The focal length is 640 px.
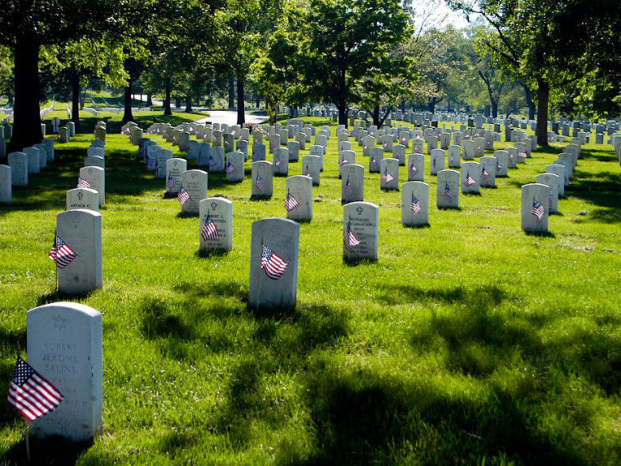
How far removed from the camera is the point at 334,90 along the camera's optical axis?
1614 inches

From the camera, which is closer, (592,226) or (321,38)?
(592,226)

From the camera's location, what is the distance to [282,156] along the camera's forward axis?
23108 mm

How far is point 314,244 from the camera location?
1198 centimetres

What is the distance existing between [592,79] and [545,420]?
2133cm

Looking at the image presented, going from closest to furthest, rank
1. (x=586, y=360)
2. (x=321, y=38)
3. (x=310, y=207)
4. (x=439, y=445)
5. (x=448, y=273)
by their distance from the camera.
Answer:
(x=439, y=445)
(x=586, y=360)
(x=448, y=273)
(x=310, y=207)
(x=321, y=38)

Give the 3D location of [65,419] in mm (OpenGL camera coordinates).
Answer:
(-1909, -1456, -5023)

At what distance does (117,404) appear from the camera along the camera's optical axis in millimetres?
5548

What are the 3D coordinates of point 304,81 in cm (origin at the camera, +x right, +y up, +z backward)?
(-36, 961, -4085)

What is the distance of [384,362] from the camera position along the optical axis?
645 centimetres

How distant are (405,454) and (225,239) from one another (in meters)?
6.92

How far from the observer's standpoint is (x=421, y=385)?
590 cm

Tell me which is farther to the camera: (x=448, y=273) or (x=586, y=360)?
(x=448, y=273)

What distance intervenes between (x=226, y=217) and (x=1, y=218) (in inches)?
232

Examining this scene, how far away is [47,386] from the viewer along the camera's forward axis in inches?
183

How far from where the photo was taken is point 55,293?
8565 mm

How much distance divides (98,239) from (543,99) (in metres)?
35.0

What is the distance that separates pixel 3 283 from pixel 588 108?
29.9 meters

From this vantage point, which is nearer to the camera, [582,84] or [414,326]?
[414,326]

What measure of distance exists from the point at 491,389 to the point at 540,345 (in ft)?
4.43

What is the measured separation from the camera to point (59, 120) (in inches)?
1736

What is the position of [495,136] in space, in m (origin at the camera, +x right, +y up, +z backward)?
(11.36, 5.93, -39.30)

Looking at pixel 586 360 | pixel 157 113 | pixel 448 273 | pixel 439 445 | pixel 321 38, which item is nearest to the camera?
pixel 439 445
